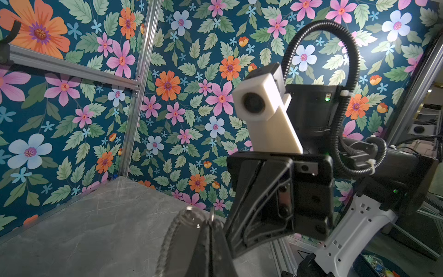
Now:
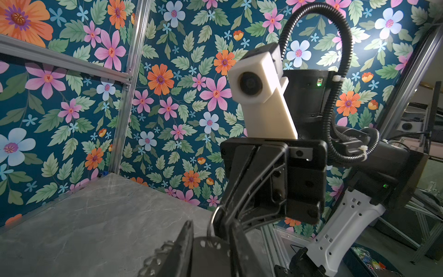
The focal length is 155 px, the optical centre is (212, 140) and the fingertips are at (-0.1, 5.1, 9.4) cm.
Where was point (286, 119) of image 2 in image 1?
[291, 135]
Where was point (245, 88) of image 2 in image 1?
[249, 107]
